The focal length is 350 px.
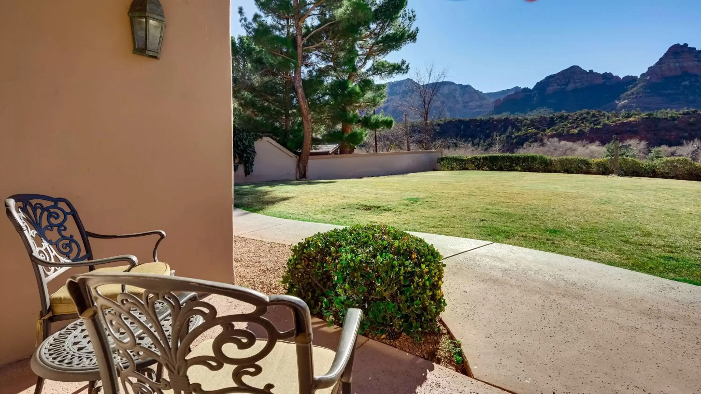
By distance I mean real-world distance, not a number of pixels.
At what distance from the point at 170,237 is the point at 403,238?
5.61ft

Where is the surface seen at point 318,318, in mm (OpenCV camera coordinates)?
(-220, 838, 2393)

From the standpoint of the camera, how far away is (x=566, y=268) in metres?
3.42

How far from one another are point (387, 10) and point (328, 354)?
657 inches

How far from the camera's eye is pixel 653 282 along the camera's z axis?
3.05m

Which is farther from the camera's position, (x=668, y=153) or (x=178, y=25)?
(x=668, y=153)

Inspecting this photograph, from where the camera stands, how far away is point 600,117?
3123 cm

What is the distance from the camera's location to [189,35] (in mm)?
2553

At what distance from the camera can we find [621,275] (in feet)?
10.6

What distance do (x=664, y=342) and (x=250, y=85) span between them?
15627 millimetres

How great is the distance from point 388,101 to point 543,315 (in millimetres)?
46266

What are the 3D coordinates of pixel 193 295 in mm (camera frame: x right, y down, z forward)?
(-463, 291, 1020)

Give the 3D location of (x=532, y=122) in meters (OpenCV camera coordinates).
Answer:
(17.25, -7.06, 32.84)

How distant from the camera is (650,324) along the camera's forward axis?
2.28m

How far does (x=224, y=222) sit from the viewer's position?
9.36 feet

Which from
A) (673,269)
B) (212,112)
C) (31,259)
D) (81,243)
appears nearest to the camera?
(31,259)

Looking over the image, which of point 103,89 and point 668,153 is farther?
point 668,153

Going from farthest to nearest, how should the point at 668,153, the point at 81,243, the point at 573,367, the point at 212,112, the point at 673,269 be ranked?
the point at 668,153 > the point at 673,269 > the point at 212,112 > the point at 81,243 > the point at 573,367

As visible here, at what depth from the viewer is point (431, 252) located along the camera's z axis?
2227 millimetres

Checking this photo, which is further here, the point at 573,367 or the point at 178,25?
the point at 178,25

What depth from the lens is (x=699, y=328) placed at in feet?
7.36

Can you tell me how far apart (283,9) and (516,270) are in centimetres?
1323

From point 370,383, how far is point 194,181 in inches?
75.0
